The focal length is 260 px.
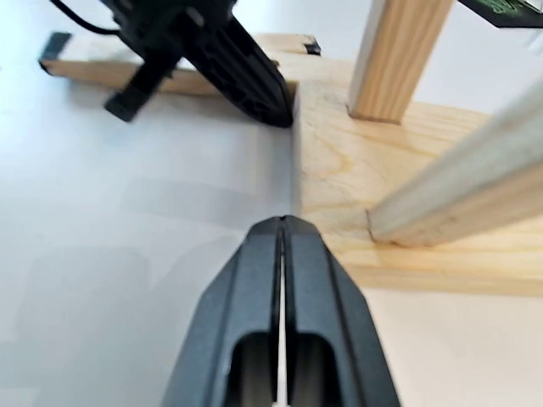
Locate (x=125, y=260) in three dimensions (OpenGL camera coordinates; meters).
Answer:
(-0.070, -0.021, -0.121)

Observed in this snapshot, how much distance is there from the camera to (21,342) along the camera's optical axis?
0.098m

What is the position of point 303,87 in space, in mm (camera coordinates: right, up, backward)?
(19, 89, -179)

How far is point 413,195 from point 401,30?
0.092m

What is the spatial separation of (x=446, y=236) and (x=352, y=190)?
0.155ft

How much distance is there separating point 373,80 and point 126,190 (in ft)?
0.503

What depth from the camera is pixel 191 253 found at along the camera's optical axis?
5.05 inches

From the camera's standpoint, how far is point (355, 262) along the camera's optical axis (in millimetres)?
114

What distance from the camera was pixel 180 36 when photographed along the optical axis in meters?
0.138

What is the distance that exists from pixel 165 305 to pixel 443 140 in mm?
191

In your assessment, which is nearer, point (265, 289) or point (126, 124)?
point (265, 289)

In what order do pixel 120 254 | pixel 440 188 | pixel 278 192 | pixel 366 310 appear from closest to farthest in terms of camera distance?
pixel 366 310, pixel 440 188, pixel 120 254, pixel 278 192

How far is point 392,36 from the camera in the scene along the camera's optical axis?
13.3 cm

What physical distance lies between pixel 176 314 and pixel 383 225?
0.330 feet

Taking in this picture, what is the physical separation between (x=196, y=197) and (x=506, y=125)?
13.2cm

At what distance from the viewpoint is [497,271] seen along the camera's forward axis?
12.5 cm

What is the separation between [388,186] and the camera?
14.1 centimetres

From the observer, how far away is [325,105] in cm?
17.1

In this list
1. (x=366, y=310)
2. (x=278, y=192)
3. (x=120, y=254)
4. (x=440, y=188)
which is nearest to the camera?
(x=366, y=310)

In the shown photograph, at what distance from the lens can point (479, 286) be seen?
0.134m

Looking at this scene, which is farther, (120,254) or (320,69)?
(320,69)

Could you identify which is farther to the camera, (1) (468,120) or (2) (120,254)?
(1) (468,120)

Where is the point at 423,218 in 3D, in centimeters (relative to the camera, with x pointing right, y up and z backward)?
(5.6, -0.1, -9.8)
